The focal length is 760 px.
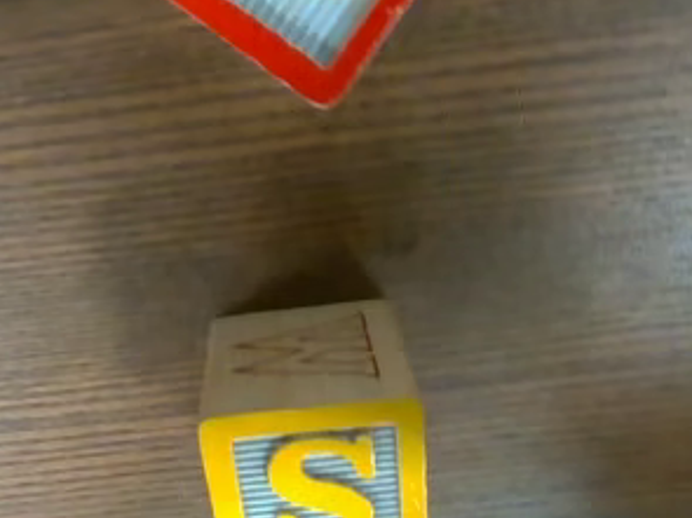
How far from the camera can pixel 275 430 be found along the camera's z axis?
0.326 ft

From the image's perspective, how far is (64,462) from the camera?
0.439ft

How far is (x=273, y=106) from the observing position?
0.379ft

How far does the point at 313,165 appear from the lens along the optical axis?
11.9 centimetres

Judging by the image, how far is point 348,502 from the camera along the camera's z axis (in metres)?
0.10

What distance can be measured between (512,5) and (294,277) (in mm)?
52

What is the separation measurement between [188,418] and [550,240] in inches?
2.71

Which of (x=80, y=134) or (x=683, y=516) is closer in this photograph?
(x=80, y=134)

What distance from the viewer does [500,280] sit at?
129 mm

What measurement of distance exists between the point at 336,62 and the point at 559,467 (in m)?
0.09

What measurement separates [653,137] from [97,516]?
0.12 meters

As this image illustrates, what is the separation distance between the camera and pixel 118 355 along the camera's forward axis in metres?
0.13

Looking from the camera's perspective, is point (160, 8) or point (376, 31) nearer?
point (376, 31)

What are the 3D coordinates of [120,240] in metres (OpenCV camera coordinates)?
(-0.036, -0.003, 0.120)

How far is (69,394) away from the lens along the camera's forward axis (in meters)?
0.13

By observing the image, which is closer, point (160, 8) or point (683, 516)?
point (160, 8)

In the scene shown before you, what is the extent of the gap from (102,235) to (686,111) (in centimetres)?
9.2

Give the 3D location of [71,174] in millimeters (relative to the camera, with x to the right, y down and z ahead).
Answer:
(-42, -13, 116)

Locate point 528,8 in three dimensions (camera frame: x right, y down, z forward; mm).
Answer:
(26, -36, 115)

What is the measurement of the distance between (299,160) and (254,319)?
0.03 m

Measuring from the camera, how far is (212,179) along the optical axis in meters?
0.12

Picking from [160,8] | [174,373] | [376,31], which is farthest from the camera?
[174,373]

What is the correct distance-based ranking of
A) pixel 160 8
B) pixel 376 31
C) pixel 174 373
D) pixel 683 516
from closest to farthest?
pixel 376 31, pixel 160 8, pixel 174 373, pixel 683 516
